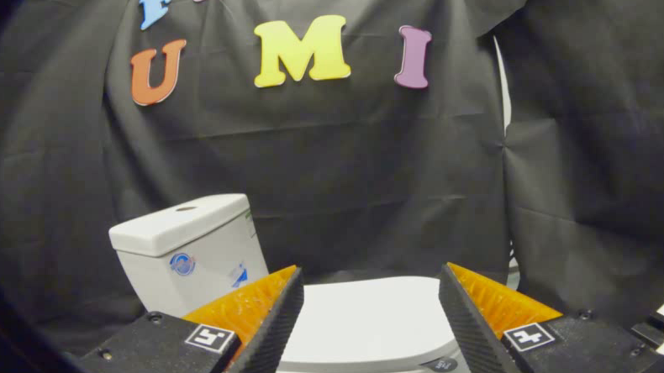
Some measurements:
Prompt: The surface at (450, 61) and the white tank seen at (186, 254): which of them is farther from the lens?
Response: the surface at (450, 61)

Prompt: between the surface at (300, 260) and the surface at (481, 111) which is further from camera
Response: the surface at (300, 260)

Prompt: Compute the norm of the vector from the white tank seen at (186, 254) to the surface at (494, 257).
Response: 122.2 cm

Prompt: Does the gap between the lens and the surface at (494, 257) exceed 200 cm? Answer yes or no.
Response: no

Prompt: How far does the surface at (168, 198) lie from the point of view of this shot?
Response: 112.5 cm

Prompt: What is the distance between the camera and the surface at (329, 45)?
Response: 96.7 cm

